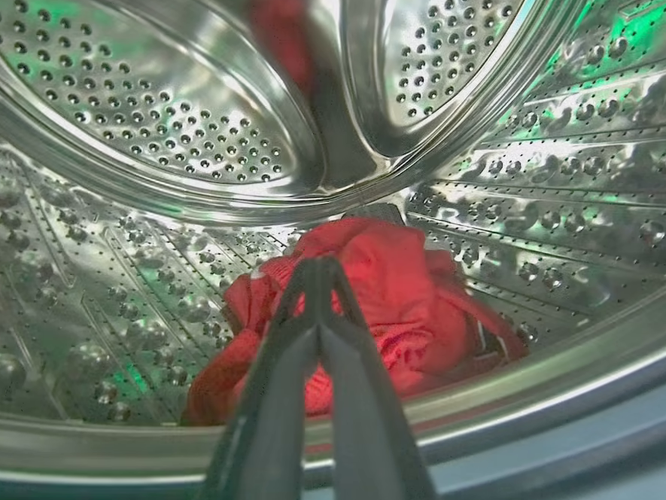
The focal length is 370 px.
how far is it the clothes at (404, 301) to the point at (503, 29)
A rough figure will do.
29 cm or so.

When you look at this picture and think about how far things are from the camera, which would you say is nearer, the clothes at (404, 301) or the point at (284, 17)?
It looks like the clothes at (404, 301) is nearer.

In this photo, does the point at (368, 47) lie less than 20 cm from the point the shot was taken from? (yes/no)
no

What's the distance from my viewpoint to the point at (417, 202)? A rough figure will do.
39 cm from the camera.

Give the depth of the point at (503, 29) relative to the camera. A rough figure will do.
It's roughly 34 cm from the lens.

